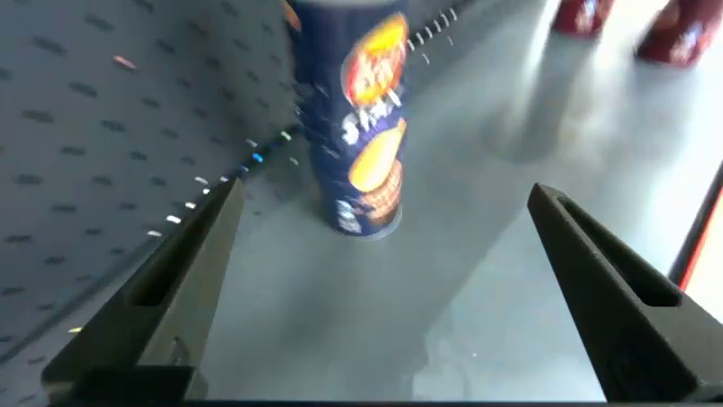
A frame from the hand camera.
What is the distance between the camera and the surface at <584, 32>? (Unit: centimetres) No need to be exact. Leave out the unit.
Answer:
49
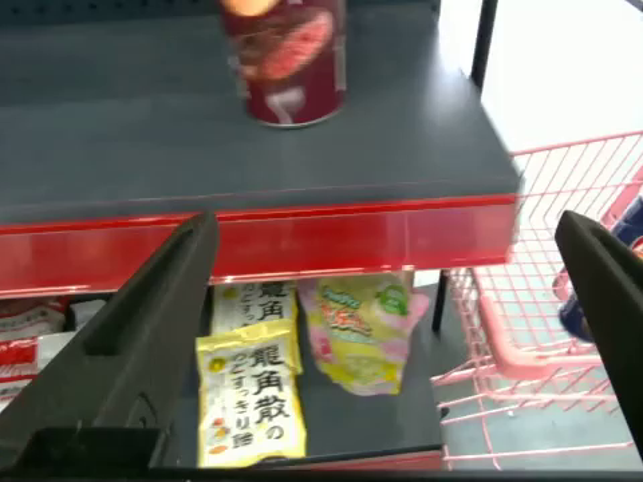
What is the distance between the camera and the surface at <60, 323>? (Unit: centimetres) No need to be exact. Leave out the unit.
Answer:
65
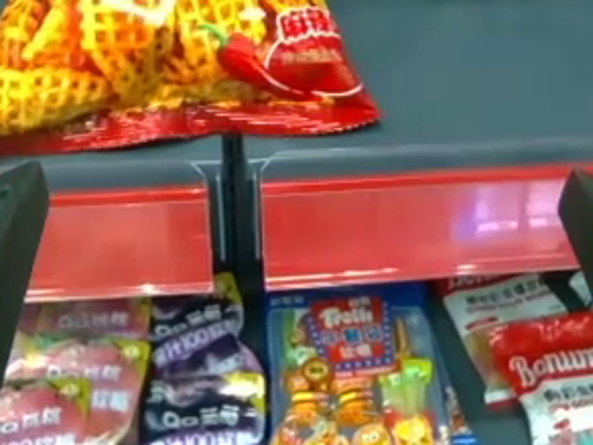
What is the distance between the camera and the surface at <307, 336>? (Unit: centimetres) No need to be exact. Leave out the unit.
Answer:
59
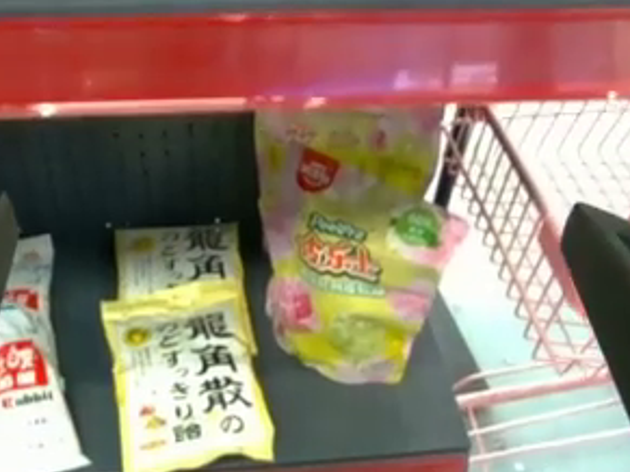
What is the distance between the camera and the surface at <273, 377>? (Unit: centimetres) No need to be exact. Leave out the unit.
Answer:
63
